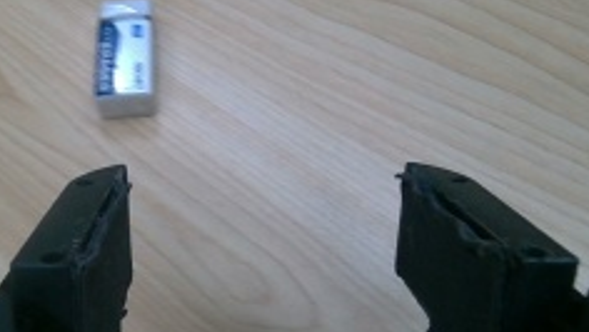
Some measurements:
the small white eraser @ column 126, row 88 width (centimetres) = 1.7
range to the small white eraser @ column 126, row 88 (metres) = 0.164
